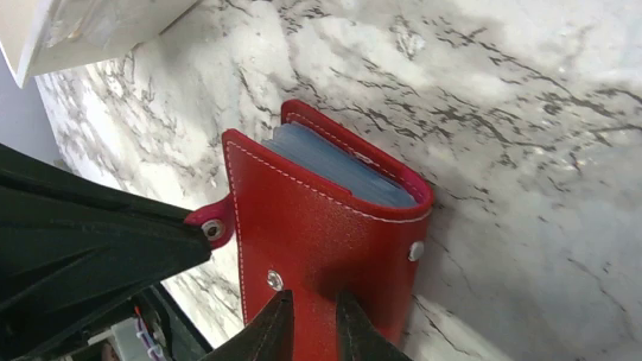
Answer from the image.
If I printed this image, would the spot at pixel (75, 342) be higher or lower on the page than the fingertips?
Lower.
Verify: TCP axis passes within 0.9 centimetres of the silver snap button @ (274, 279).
No.
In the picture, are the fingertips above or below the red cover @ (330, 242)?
Below.
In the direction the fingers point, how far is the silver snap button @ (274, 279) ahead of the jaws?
~1.9 centimetres.
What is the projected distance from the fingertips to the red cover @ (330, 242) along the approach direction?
~0.9 centimetres.
